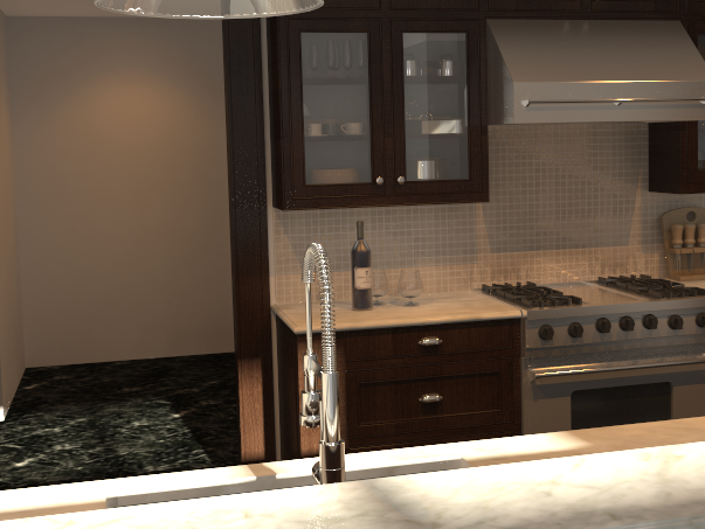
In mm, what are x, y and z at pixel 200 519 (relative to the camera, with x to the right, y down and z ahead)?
(-210, 354, 1461)

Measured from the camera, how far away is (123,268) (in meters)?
7.92

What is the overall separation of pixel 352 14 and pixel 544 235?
1.42 meters

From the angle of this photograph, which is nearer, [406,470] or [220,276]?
[406,470]

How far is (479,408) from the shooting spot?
4.24m

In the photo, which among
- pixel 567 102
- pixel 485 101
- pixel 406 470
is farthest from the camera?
pixel 485 101

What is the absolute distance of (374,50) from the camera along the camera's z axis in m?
4.28

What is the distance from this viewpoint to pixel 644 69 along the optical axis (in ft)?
14.1

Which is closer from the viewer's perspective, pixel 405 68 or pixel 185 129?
pixel 405 68

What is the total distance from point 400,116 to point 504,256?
92cm

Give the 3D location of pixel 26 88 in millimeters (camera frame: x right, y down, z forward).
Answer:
(-2383, -1295, 7634)

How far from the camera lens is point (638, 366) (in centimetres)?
430

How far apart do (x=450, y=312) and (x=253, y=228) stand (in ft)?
3.17

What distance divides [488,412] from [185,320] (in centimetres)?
426

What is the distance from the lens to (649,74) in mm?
4279

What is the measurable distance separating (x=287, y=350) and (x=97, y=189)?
395 cm

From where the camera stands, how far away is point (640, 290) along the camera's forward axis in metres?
4.61

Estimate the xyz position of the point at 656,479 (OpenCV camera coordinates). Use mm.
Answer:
(458, 324, 1547)

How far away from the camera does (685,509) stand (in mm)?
1417

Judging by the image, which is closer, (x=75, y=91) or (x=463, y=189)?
(x=463, y=189)

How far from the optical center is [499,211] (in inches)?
189

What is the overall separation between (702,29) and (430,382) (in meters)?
2.05

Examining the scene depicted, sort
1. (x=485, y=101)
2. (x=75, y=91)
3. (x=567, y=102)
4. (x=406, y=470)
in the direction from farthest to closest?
(x=75, y=91), (x=485, y=101), (x=567, y=102), (x=406, y=470)
